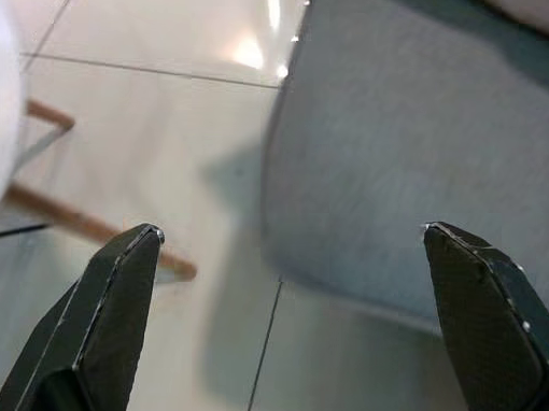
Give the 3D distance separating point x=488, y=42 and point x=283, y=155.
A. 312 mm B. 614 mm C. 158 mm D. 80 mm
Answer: C. 158 mm
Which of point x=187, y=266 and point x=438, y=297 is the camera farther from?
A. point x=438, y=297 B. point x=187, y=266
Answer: B. point x=187, y=266
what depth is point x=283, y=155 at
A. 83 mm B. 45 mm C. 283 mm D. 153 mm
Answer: C. 283 mm
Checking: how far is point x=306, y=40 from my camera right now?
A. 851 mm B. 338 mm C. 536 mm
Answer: B. 338 mm
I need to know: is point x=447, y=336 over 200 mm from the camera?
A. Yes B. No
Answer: B. No
